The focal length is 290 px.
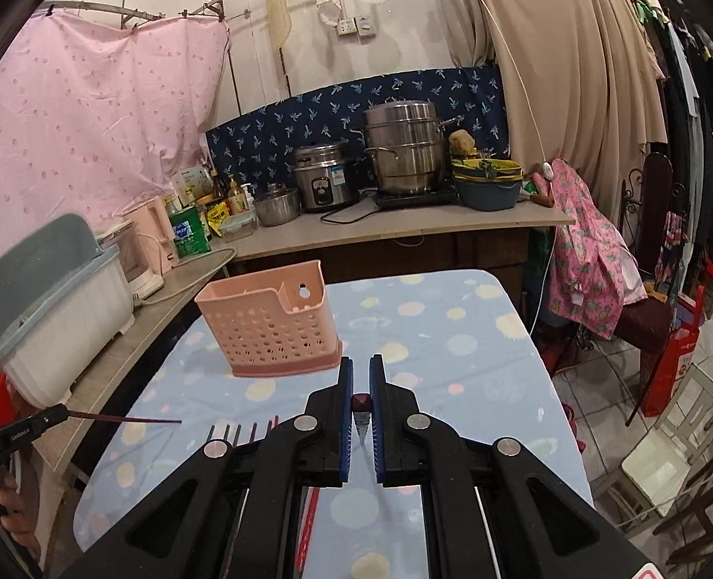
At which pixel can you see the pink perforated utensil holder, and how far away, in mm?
(271, 327), 382 mm

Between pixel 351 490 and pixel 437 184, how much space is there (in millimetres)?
947

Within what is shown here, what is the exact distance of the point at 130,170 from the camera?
2.452 feet

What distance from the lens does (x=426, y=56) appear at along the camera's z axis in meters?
1.022

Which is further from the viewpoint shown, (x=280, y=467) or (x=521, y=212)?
(x=521, y=212)

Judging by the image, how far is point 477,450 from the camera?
0.061 meters

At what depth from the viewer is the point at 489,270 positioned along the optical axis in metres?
0.923

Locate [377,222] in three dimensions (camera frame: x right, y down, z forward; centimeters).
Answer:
(6.4, -20.6, 87.5)

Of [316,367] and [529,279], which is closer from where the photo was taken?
[316,367]

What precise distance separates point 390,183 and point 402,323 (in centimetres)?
63.4

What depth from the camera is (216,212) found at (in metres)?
1.110

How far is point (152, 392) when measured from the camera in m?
0.419

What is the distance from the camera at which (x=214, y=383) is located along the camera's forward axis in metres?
0.423

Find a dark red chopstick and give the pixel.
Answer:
[361,404]

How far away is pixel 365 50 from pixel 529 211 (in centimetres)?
104.8

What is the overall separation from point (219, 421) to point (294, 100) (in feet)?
4.218

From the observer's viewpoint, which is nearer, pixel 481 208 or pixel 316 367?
pixel 316 367

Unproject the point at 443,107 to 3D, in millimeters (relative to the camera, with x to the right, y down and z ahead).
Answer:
(376, -800, 1056)

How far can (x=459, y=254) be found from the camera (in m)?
0.914
